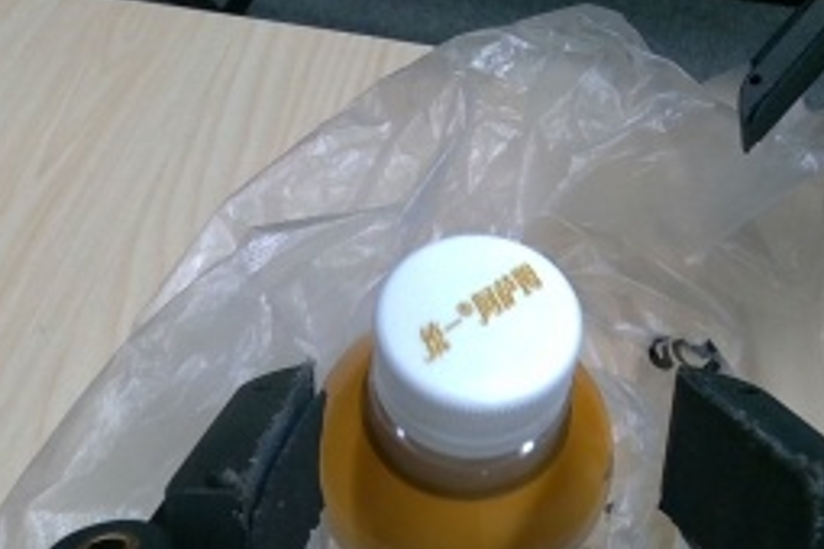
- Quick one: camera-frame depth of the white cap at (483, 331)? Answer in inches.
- The camera is separated from the white cap at (483, 331) by 3.6 inches.
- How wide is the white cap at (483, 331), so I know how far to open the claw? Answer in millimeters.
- The estimated width of the white cap at (483, 331) is 27 millimeters.
